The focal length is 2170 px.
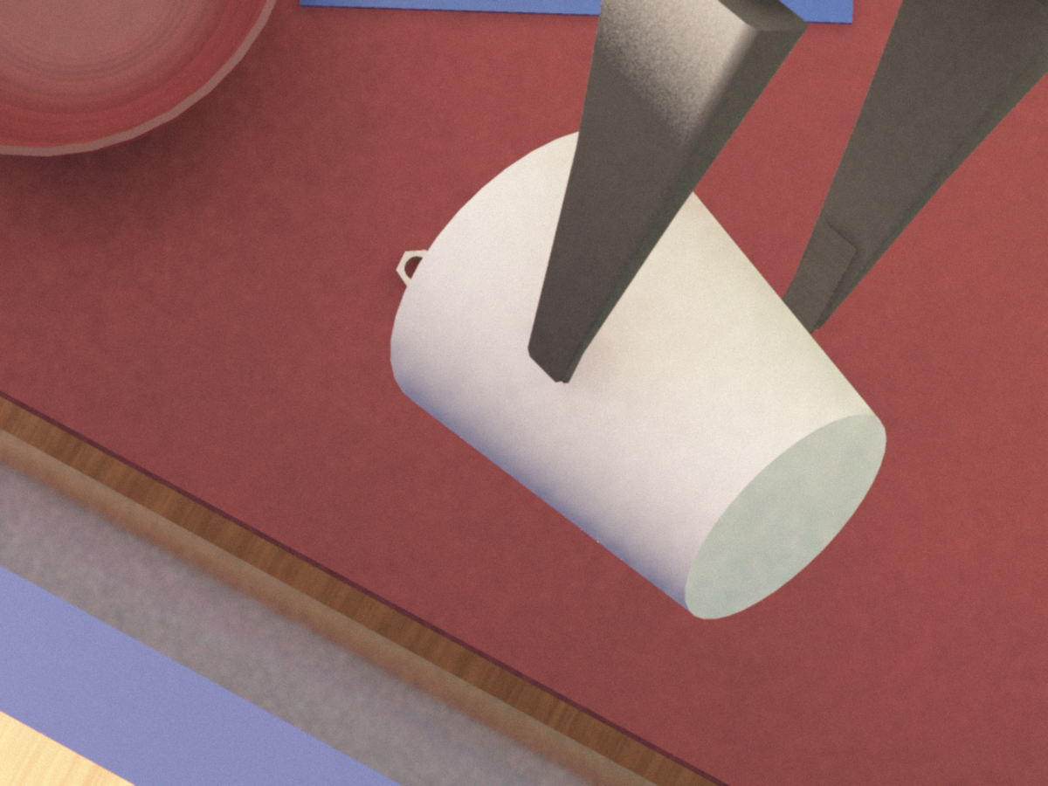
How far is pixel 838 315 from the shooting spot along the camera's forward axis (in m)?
0.785

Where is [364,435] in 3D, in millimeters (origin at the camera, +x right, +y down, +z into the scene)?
(-57, 15, 780)

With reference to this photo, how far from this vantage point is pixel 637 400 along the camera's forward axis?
49.6 cm

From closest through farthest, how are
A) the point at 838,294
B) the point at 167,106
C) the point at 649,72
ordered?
1. the point at 649,72
2. the point at 838,294
3. the point at 167,106

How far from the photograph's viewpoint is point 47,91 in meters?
0.787

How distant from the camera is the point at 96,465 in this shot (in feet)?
4.602

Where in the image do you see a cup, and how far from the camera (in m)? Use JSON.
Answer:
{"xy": [654, 403], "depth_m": 0.494}

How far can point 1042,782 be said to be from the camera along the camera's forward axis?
0.764 m

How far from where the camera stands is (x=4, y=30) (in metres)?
0.794

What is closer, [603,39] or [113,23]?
[603,39]

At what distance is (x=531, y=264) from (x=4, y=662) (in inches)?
7.84

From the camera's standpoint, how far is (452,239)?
518mm

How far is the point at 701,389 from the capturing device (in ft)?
1.617

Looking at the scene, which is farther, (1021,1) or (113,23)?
(113,23)

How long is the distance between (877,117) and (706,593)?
0.125 meters

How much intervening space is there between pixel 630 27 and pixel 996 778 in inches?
16.19

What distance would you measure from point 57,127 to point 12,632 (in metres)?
0.451

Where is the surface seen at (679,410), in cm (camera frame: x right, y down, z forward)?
(3.5, 0.4, 49.2)
